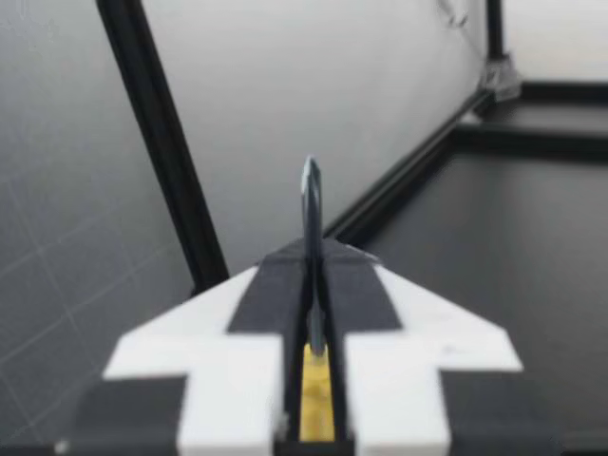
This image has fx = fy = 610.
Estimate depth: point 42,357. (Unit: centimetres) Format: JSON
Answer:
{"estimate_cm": 37.5}
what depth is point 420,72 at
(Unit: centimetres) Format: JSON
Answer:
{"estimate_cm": 68.7}
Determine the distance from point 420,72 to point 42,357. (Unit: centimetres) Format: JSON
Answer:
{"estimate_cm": 49.3}
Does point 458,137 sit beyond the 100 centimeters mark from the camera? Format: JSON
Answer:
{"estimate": false}
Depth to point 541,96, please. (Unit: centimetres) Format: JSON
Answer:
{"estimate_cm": 80.0}
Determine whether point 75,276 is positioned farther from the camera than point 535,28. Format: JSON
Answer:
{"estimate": false}
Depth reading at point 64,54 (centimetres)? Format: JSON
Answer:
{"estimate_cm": 35.2}
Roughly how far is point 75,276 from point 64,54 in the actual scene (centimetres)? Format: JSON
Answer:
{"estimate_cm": 13.6}
